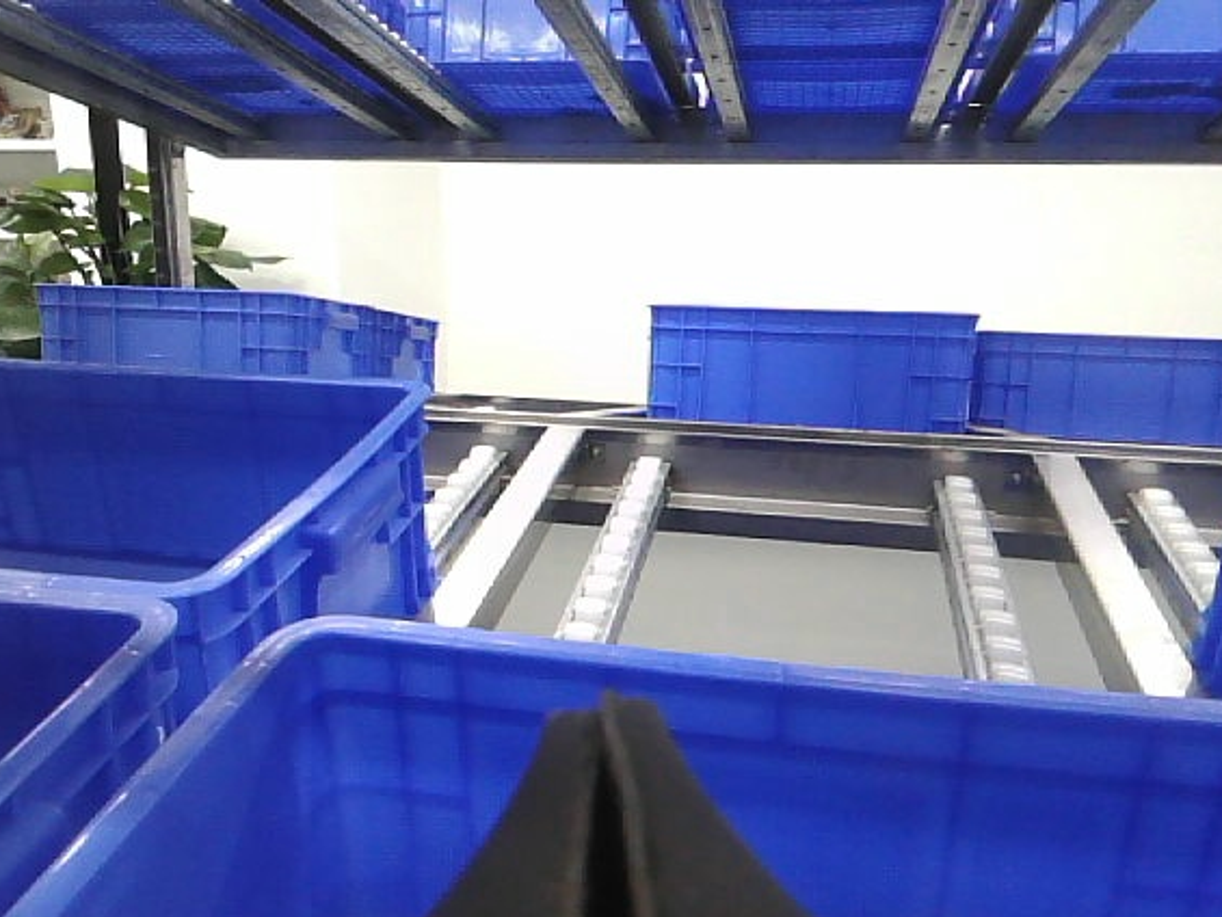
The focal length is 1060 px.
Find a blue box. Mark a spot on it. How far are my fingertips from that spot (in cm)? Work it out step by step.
Where the fingertips would meet: pixel (608, 786), depth ≈ 11.7 cm
Blue box: pixel (840, 368), depth ≈ 142.7 cm
Ahead = object depth - fingertip depth = 142.7 - 11.7 = 131.0 cm
Right of the fingertips ≈ 34.3 cm
Down from the fingertips ≈ -20.0 cm
Distance = √(ahead² + right² + down²) = √(131.0² + 34.3² + (-20.0)²) = 136.9 cm
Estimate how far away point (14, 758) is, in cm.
38.1
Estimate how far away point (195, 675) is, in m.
0.495
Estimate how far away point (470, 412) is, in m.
1.170
